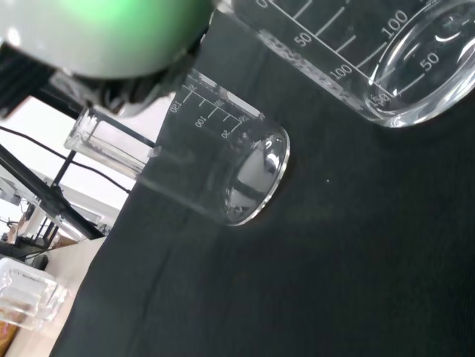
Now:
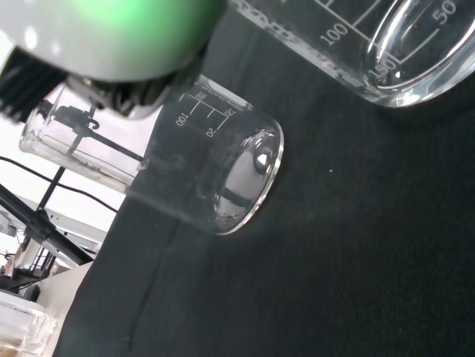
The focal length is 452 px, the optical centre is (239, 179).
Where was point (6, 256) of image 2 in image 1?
[8, 223]
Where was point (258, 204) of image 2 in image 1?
[265, 203]
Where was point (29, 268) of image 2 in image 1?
[31, 237]
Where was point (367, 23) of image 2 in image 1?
[367, 65]
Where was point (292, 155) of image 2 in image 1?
[297, 161]
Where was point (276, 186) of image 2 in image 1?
[281, 188]
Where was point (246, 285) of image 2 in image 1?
[251, 272]
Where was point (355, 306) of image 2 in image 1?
[342, 297]
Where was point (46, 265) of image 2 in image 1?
[48, 235]
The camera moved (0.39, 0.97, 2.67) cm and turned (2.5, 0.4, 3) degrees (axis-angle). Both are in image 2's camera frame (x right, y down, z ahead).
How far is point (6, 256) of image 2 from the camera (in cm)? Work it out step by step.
Same point in image 1: (8, 223)
Lens distortion: small
Without the rotation = (8, 223) rotated by (-2.5, -0.4, -3) degrees = (6, 255)
Parallax in y = 255 - 256 = -1 px, too small to triangulate
Estimated depth ≈ 350.6 cm
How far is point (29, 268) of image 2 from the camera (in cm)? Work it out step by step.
Same point in image 1: (31, 237)
Lens distortion: small
Without the rotation = (31, 237) rotated by (-2.5, -0.4, -3) degrees = (30, 268)
Parallax in x = 30 - 29 = 1 px, too small to triangulate
Estimated depth ≈ 296.4 cm
